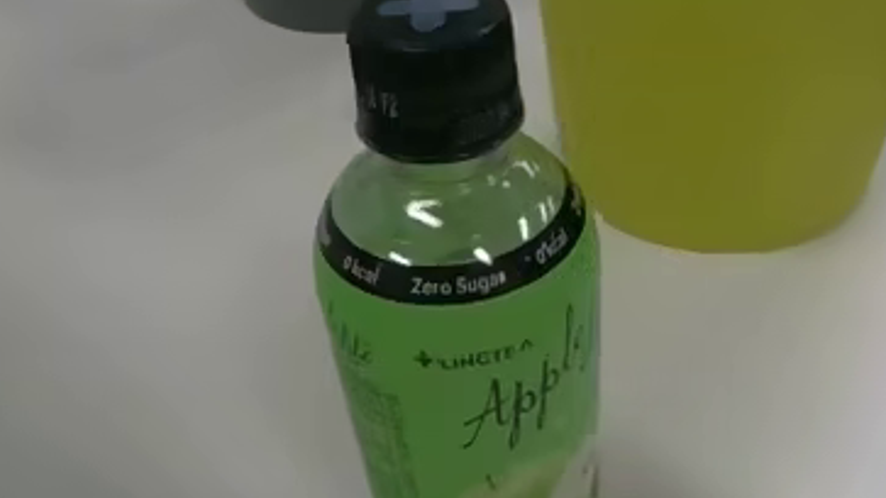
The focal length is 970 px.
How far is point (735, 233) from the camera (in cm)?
42.9
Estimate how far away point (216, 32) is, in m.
0.600
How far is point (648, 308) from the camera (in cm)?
41.6
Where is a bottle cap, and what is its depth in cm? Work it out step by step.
Pixel: (433, 67)
Opposite edges: (355, 78), (513, 63)
Span in the image = √((513 - 355)² + (78 - 63)²) = 159 px
Actual span ≈ 2.8 cm
Distance = focal length · actual span / span in the image = 970 · 2.8 / 159 = 17.1 cm
